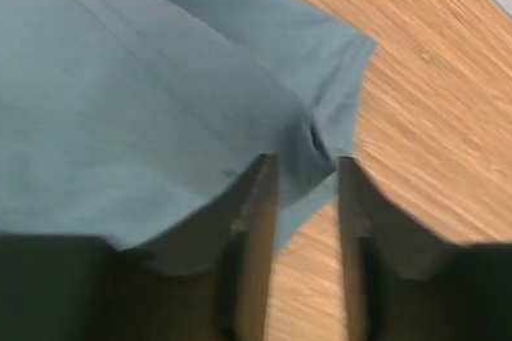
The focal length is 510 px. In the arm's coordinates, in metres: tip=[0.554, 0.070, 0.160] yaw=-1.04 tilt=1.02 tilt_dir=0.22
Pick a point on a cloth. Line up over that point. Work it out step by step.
Cloth: at (95, 77)
Where the gripper would land: (207, 158)
Gap right in the image ≈ -0.053 m
Gap up in the image ≈ 0.037 m
Image right, in the arm's axes = (cos(yaw), sin(yaw)) = (cos(-1.04), sin(-1.04)) = (0.506, -0.862)
Image up, in the arm's axes = (-sin(yaw), cos(yaw)) = (0.862, 0.506)
Move = gap right × image right + gap up × image up = -0.053 × (0.506, -0.862) + 0.037 × (0.862, 0.506) = (0.005, 0.064) m
New position = tip + move = (0.554, 0.070) + (0.005, 0.064) = (0.559, 0.134) m
Distance to move = √(0.005² + 0.064²) = 0.064 m
Already lined up (within 0.02 m)? 0.064 ≥ 0.02, so no
